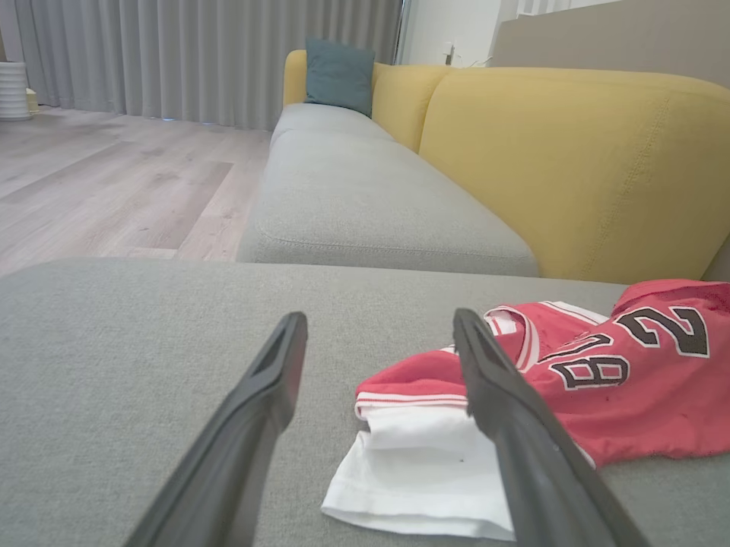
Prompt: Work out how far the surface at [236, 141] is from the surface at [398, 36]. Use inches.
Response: 68.5 inches

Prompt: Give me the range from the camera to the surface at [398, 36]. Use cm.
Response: 334.2 centimetres

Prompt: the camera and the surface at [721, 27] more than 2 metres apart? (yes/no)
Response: No

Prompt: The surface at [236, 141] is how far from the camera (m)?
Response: 2.911 metres

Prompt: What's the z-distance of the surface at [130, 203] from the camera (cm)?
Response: 153.3 centimetres

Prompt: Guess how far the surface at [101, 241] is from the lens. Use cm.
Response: 122.2 centimetres

